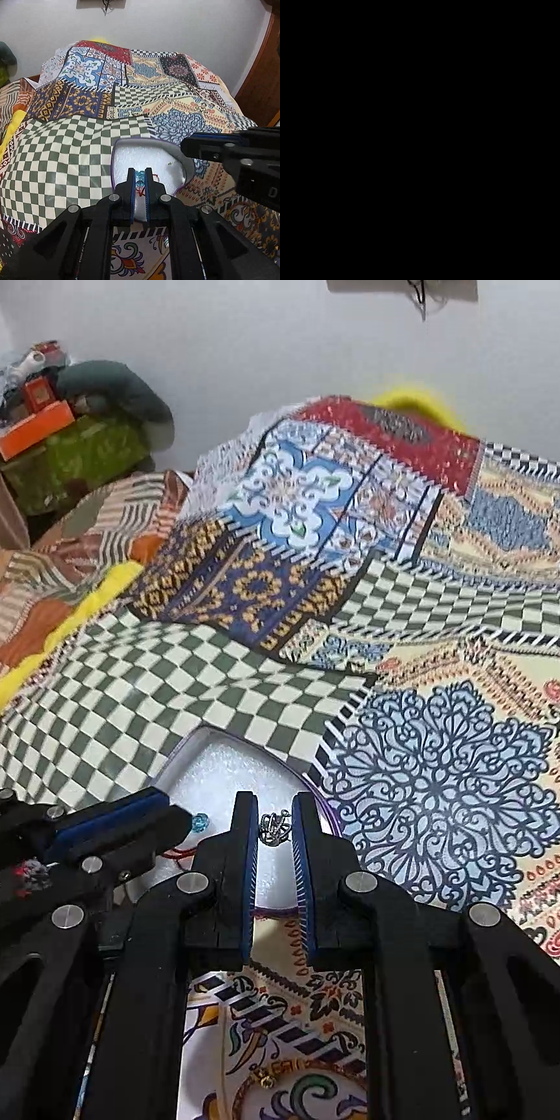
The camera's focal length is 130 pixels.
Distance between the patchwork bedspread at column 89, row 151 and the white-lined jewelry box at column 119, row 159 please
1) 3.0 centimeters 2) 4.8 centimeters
2
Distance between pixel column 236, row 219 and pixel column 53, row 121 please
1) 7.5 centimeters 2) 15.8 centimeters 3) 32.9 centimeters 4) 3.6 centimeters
3
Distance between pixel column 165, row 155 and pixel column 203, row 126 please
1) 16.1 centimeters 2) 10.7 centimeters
2
